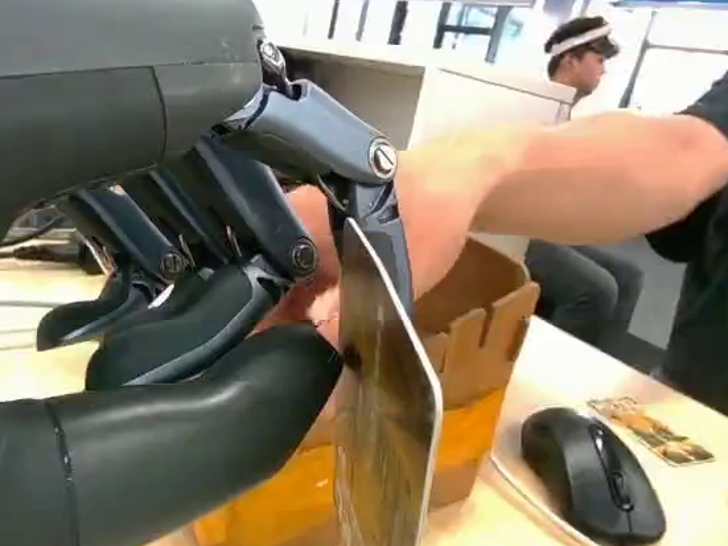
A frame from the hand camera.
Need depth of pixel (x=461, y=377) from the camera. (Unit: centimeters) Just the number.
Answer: 25.9
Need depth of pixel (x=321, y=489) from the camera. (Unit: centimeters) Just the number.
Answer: 24.1
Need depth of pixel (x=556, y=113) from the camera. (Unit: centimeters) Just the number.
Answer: 58.3
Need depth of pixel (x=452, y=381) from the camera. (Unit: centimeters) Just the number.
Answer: 25.6
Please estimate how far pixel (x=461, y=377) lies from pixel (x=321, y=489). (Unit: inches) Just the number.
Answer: 3.1
